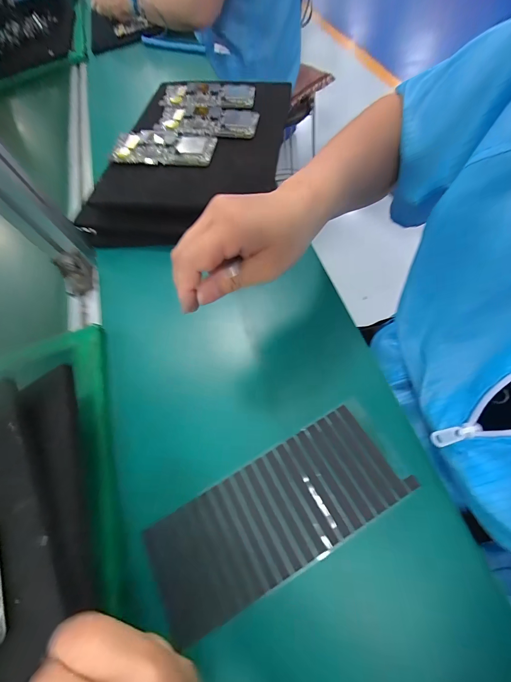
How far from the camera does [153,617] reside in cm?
21.9

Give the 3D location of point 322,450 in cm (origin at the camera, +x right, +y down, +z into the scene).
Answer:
(6.4, 10.6, 27.2)

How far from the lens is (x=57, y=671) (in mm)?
132

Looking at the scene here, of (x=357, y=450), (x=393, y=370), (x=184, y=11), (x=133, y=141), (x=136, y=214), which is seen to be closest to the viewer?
(x=357, y=450)

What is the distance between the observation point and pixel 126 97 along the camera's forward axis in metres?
0.736

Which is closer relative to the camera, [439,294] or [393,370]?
[439,294]

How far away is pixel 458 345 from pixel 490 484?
100mm

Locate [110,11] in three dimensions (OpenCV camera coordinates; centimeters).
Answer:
(-35.0, -79.2, 67.5)

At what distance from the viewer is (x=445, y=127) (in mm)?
234

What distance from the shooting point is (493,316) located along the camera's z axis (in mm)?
205

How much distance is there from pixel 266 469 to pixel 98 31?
107.4 centimetres

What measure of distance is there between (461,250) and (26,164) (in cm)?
114.3

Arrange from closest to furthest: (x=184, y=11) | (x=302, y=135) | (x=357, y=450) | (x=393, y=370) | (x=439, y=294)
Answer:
1. (x=439, y=294)
2. (x=357, y=450)
3. (x=393, y=370)
4. (x=184, y=11)
5. (x=302, y=135)

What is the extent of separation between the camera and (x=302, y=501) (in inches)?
10.11

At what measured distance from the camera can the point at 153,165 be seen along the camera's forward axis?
397 millimetres

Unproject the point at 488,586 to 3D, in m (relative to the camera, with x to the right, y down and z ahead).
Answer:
(0.180, 0.189, 0.217)

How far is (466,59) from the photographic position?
0.231 metres

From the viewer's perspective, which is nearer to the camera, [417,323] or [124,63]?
[417,323]

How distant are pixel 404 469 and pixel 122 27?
1086 millimetres

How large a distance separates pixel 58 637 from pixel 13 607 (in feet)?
0.217

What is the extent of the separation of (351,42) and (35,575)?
8.091ft

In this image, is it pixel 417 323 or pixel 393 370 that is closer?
pixel 417 323

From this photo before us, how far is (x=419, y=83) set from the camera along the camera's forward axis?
26.2 centimetres
